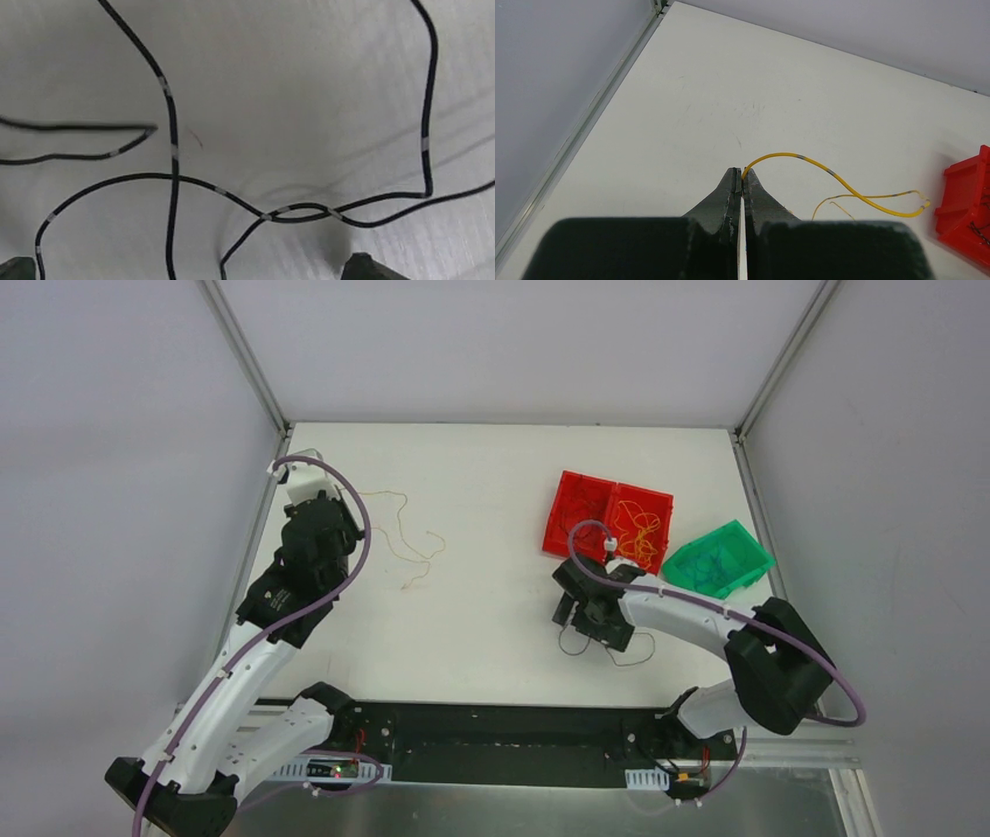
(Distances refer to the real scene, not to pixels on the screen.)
From the spot at pixel (323, 76) to the spot at pixel (404, 133) it is 0.027 m.
The Euclidean distance from the spot at pixel (305, 162) to the spot at pixel (98, 152) measures 0.056 m.
From the lens, the spot at pixel (323, 76) is about 0.135 m away.
The depth of the spot at pixel (305, 162) is 0.143 m.
Going straight from the spot at pixel (134, 254) to the spot at pixel (213, 245) covers 0.024 m.
